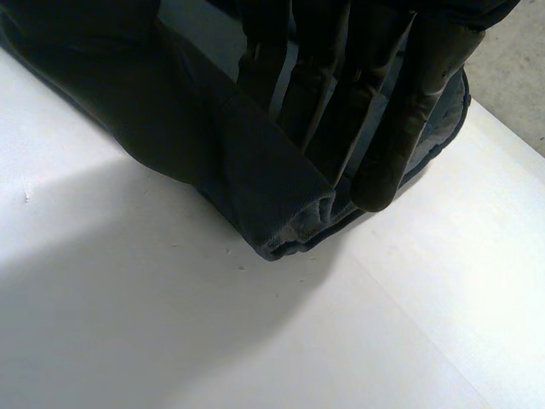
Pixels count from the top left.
The range from the camera to the surface at (542, 233) is 0.281m.
Seen from the camera, the surface at (111, 167) lies at a depth of 0.126m.
The nearer to the camera, of the surface at (502, 290) and the surface at (238, 301), is the surface at (238, 301).
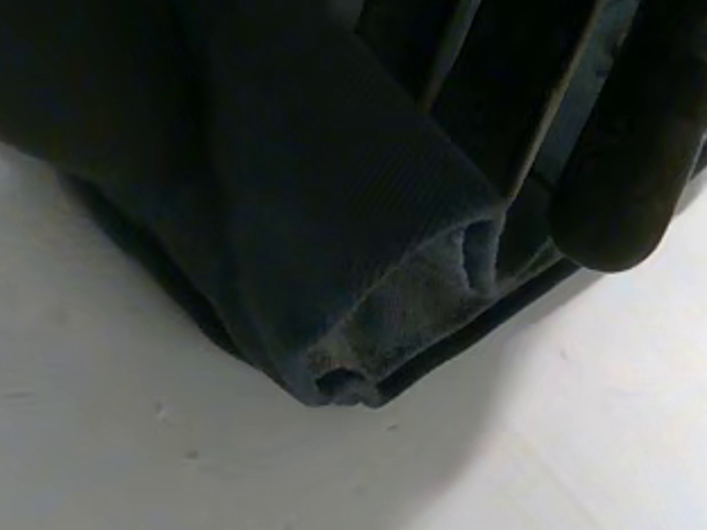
The range from the camera to the surface at (619, 519) is 0.159m.
Seen from the camera, the surface at (409, 388) lies at a depth of 0.153m.
